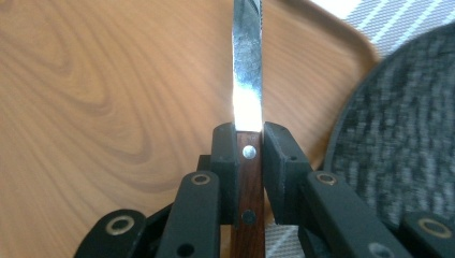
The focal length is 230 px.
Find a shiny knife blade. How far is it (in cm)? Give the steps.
Location: (247, 26)
Opposite edges: (233, 66), (261, 65)
Apparent span = sqrt((261 - 233)**2 + (66 - 65)**2) = 28 px
Real span ~ 1.2 cm
Depth = focal length * real span / apparent span = 230 * 1.2 / 28 = 9.9 cm
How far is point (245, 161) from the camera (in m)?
0.09
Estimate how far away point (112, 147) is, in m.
0.15
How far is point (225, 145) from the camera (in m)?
0.08
